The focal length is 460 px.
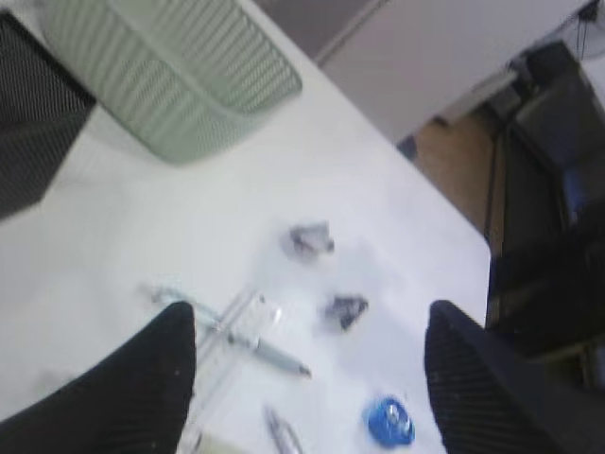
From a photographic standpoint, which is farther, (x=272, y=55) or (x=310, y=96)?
(x=310, y=96)

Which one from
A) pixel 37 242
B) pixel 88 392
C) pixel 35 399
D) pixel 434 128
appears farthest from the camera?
pixel 434 128

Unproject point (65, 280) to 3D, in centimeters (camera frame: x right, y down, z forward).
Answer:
(-14.9, 4.3, 29.4)

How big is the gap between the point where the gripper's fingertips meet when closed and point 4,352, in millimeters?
214

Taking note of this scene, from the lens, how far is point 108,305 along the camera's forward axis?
302 mm

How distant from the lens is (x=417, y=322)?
517 millimetres

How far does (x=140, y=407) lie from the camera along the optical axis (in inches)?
3.30

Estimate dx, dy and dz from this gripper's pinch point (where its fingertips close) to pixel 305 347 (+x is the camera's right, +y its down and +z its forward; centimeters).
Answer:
(0.0, 8.2, 27.0)

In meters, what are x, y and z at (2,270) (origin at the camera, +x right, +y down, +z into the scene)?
(-0.175, 0.035, 0.273)

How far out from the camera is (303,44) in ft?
4.867

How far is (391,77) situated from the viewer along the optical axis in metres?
1.414

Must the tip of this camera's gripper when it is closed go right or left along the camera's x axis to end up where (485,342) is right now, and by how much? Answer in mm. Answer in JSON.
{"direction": "right", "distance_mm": 35}

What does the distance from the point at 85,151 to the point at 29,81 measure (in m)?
0.101

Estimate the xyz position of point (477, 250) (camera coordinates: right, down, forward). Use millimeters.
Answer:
(272, 60, 728)

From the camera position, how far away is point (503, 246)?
2332 mm

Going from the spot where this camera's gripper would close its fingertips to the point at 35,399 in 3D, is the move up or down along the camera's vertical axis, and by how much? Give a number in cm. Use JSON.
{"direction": "down", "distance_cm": 6.8}

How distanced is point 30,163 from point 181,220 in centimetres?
13.7

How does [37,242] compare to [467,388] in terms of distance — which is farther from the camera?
[37,242]

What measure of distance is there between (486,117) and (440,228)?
297.7 cm

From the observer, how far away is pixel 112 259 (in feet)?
1.054

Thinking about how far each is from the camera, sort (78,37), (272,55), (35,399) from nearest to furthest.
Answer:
(35,399) < (78,37) < (272,55)

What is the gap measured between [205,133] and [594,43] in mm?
2557

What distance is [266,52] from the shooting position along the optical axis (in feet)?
1.510

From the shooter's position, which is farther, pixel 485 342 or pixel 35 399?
pixel 35 399

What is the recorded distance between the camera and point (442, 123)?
299.2 centimetres

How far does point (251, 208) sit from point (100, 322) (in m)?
0.182

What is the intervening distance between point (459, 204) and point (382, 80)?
48.80 inches
